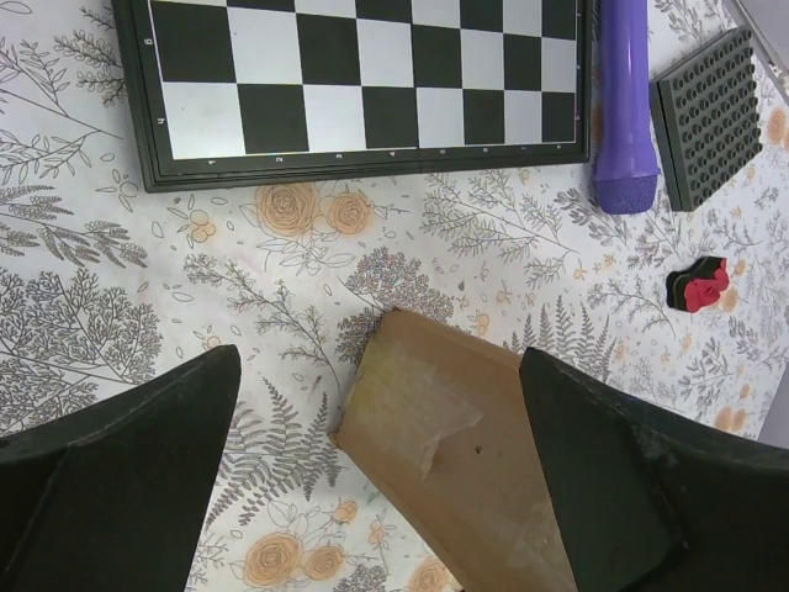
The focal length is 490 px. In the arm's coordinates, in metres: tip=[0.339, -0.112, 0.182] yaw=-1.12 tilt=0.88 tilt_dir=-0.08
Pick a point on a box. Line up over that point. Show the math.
Box: at (437, 431)
Where the gripper would land: (241, 295)
Gap right in the picture ≈ 0.068 m
Gap up in the picture ≈ -0.062 m
Picture right, in the arm's axes = (cos(yaw), sin(yaw)) = (cos(-1.12), sin(-1.12)) = (0.436, -0.900)
Picture up, in the arm's axes = (-sin(yaw), cos(yaw)) = (0.900, 0.436)
Move = gap right · picture right + gap up · picture up = 0.068 · (0.436, -0.900) + (-0.062) · (0.900, 0.436) = (-0.026, -0.088) m
New position = tip + move = (0.339, -0.112) + (-0.026, -0.088) = (0.313, -0.200) m
Distance to move = √((-0.026)² + (-0.088)²) = 0.092 m
Lined up to begin with (within 0.02 m)? 0.092 ≥ 0.02, so no
